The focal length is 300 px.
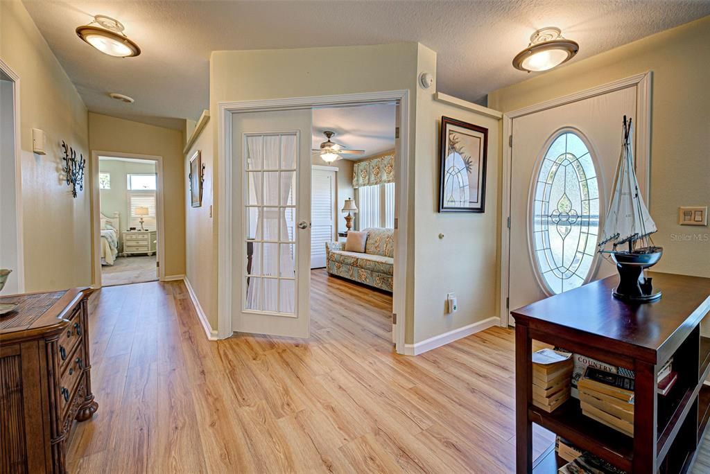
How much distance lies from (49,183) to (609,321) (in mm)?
3773

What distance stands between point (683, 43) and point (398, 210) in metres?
2.16

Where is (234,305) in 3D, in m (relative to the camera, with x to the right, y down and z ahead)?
(-1.06, 0.60, 2.66)

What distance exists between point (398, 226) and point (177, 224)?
4326mm

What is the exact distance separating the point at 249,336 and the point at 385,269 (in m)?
2.03

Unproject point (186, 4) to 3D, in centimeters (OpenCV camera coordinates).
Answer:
(-109, -150, 195)

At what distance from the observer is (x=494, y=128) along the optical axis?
2.93 meters

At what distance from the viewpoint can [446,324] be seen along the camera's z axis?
2623mm

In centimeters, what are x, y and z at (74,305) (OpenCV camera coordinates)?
(-119, 29, 128)

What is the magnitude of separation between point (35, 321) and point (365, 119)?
11.8 feet

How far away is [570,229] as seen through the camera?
2584 millimetres

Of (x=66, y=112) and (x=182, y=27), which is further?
(x=66, y=112)

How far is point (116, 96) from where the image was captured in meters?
3.58

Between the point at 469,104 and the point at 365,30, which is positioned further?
the point at 469,104

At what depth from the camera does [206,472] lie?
1.27 metres

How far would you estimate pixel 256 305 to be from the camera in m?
2.67

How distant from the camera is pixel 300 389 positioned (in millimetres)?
1900

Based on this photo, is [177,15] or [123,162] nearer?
[177,15]

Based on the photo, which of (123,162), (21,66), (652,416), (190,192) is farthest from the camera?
(123,162)

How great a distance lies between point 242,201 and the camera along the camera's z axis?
8.55 ft

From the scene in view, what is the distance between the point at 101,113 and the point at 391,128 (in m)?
4.16

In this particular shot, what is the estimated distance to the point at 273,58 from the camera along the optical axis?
8.11 ft

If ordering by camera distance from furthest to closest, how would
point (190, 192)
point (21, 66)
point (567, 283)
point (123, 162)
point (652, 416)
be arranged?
point (123, 162), point (190, 192), point (567, 283), point (21, 66), point (652, 416)
